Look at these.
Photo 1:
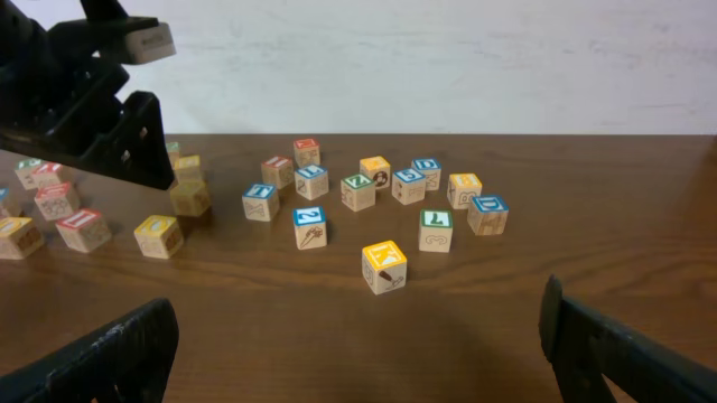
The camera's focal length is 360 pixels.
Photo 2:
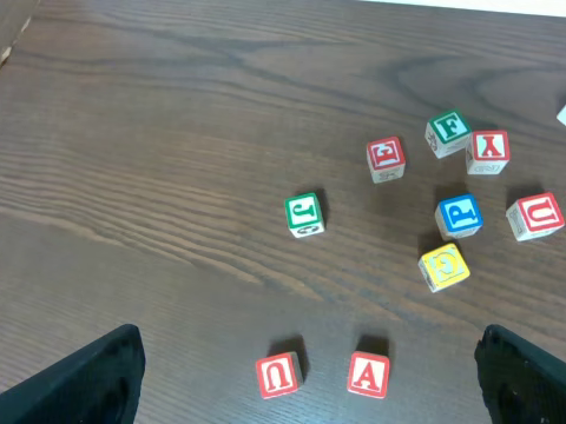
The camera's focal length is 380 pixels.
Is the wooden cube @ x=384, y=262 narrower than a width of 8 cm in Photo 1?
Yes.
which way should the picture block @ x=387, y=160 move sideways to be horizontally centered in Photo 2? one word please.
left
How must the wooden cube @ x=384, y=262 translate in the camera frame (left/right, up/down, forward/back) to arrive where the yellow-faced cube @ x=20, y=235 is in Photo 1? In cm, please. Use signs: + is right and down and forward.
(-35.3, -1.7, 4.9)
